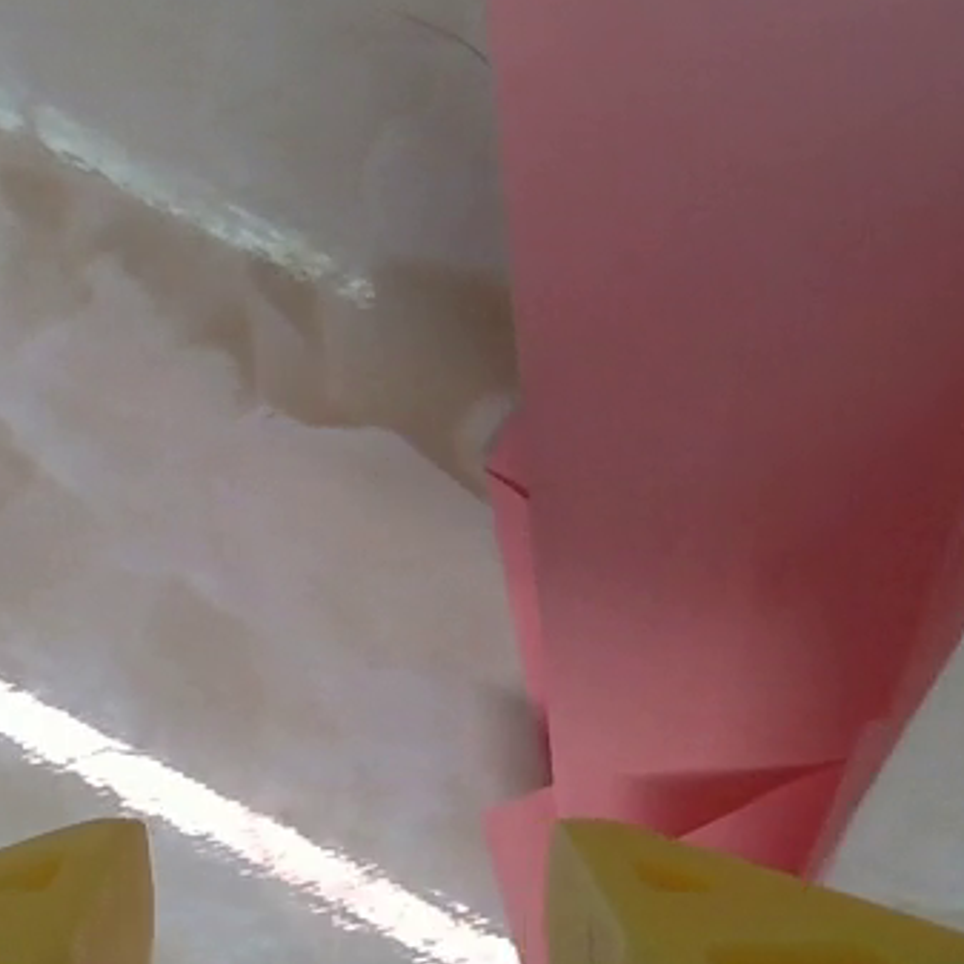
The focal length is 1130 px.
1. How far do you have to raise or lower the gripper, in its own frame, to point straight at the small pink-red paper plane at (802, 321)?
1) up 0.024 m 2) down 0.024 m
1
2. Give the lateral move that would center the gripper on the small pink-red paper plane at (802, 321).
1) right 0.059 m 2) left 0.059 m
1
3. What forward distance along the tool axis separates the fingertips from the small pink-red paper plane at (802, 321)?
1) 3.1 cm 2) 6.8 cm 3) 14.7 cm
2
